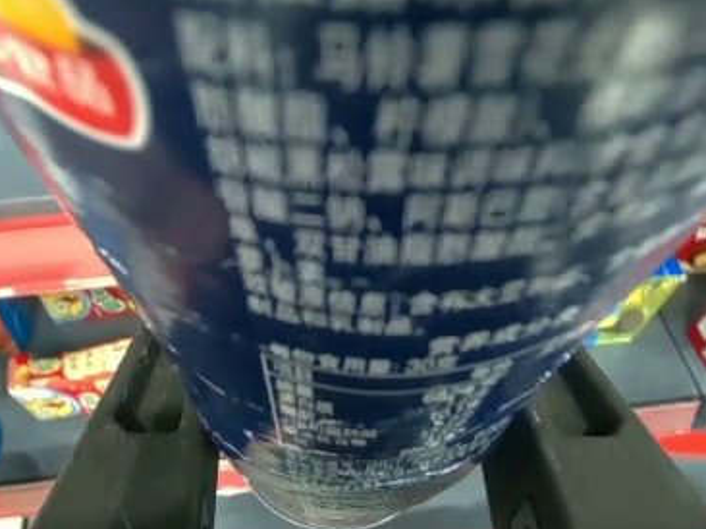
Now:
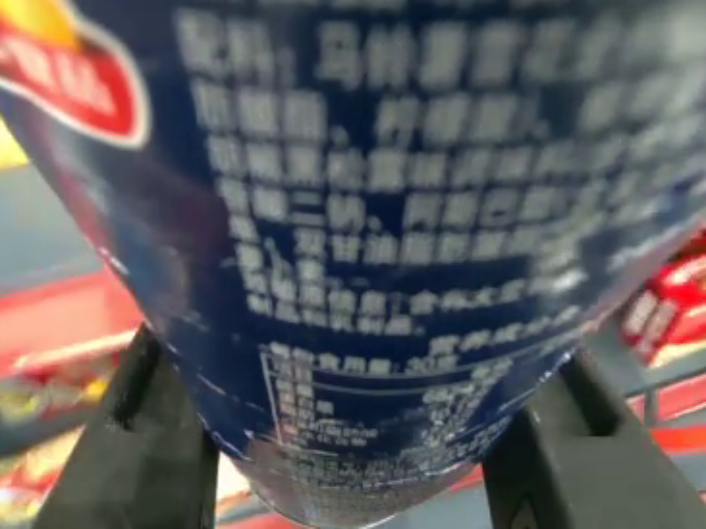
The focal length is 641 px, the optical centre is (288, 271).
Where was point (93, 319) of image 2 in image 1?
hidden
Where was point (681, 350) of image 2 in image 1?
out of view
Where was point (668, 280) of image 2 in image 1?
out of view
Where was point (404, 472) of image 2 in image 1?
on the gripper
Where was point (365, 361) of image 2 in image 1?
on the gripper
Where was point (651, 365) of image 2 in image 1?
out of view
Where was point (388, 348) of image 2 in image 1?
on the gripper
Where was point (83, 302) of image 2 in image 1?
hidden
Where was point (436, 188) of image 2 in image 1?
on the gripper
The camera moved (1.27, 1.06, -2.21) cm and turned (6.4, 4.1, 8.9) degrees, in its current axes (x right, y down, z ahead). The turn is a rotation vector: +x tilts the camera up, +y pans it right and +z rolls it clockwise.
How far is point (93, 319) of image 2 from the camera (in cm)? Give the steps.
Match in image 1: hidden, so can't triangulate
Depth by eye: about 32.6 cm
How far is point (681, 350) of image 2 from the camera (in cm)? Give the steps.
Match in image 1: out of view, so can't triangulate
Depth by eye: about 69.3 cm
